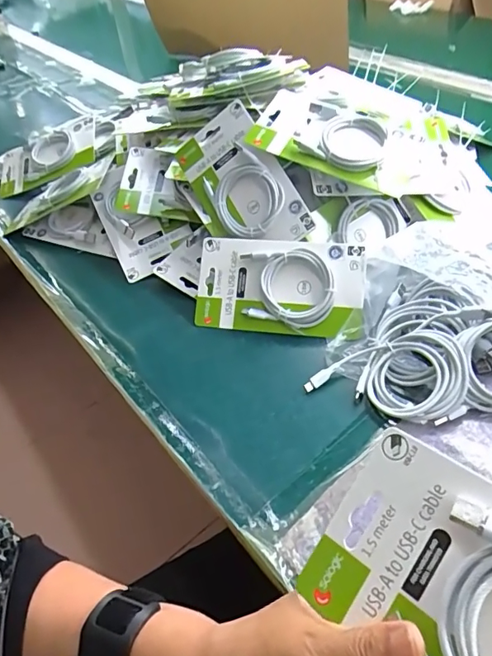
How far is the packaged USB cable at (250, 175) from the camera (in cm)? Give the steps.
Endpoints: (222, 110), (302, 239)
Physical span ≈ 17.3 cm
Span in pixels = sqrt((302 - 222)^2 + (239 - 110)^2) = 152 px
Focal length ≈ 480 px
Depth = focal length * physical span / span in pixels = 480 * 17.3 / 152 = 54.6 cm
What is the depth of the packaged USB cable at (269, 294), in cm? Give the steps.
Endpoints: (198, 281), (364, 296)
Physical span ≈ 17.9 cm
Span in pixels = sqrt((364 - 198)^2 + (296 - 281)^2) = 167 px
Depth = focal length * physical span / span in pixels = 480 * 17.9 / 167 = 51.4 cm
